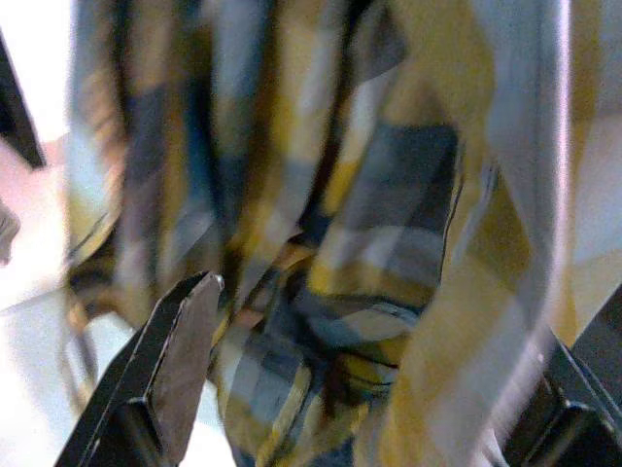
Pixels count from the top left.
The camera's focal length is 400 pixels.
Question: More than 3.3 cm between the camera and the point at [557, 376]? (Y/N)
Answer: Y

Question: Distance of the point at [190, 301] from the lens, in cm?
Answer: Its depth is about 9.0 cm.

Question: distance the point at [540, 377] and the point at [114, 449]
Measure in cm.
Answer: Somewhere around 7.6 cm.

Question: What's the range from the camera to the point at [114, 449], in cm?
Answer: It's 6.5 cm away.

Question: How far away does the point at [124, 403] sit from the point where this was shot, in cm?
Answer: Somewhere near 6.7 cm.

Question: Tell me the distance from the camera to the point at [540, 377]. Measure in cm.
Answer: 7.2 cm, roughly.

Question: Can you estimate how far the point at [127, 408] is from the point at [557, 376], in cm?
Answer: My estimate is 7.7 cm.

